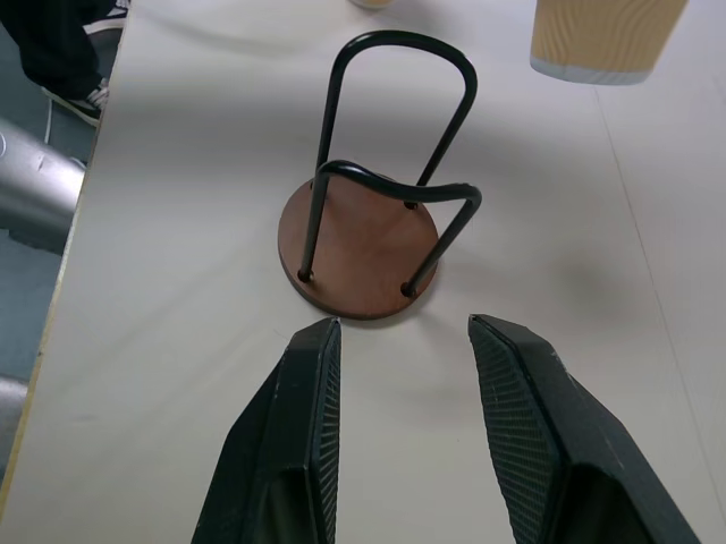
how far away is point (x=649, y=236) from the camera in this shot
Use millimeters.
Approximately 339 mm.
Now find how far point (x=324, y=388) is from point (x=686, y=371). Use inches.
I get 13.1 in.
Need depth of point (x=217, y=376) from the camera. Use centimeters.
That's 23.7 cm.
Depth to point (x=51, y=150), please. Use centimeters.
Estimated at 41.4 cm.
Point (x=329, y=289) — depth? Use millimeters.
Looks like 253 mm.
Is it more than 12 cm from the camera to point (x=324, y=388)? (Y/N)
N
